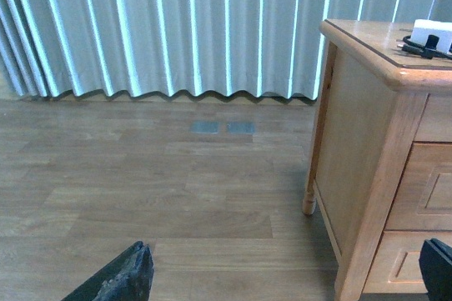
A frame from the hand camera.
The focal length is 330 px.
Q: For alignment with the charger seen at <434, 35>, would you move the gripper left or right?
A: Right.
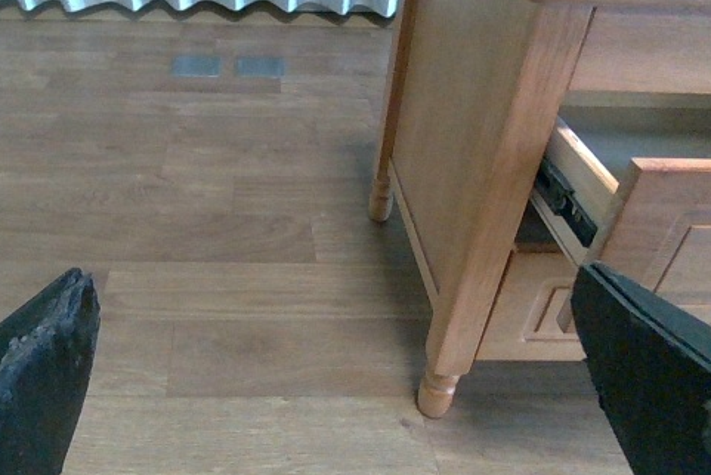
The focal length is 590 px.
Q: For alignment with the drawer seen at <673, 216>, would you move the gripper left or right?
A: Right.
